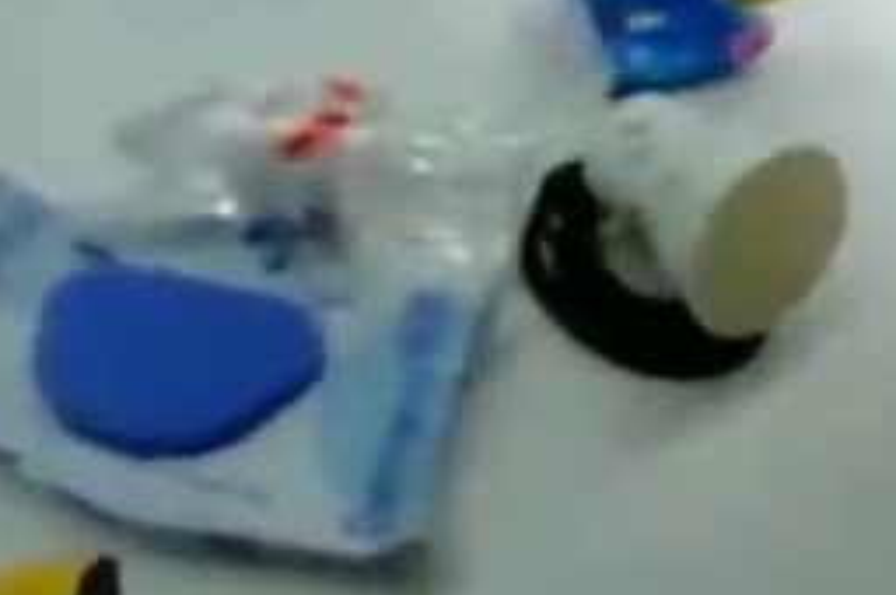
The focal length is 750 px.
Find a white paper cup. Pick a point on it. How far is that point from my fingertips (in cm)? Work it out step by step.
Where the fingertips would meet: at (506, 537), depth ~ 12.4 cm
White paper cup: at (743, 218), depth ~ 22.4 cm
Ahead = object depth - fingertip depth = 22.4 - 12.4 = 10.0 cm
Right of the fingertips ~ 7.2 cm
Down from the fingertips ~ -6.0 cm
Total distance = sqrt(ahead**2 + right**2 + down**2) = sqrt(10.0**2 + 7.2**2 + (-6.0)**2) = 13.7 cm
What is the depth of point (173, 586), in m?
0.176
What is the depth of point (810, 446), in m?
0.234
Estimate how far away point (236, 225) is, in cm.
27.4
